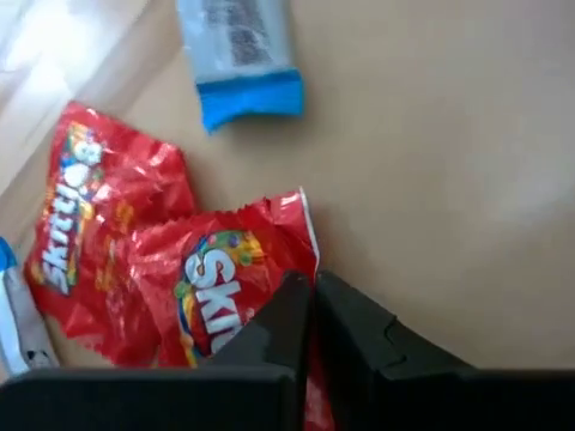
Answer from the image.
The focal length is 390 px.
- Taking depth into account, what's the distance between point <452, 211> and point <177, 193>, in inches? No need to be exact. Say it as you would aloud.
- three inches
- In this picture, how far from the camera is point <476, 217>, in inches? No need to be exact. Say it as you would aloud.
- four inches
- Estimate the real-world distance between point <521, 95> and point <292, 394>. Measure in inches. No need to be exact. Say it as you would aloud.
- four inches
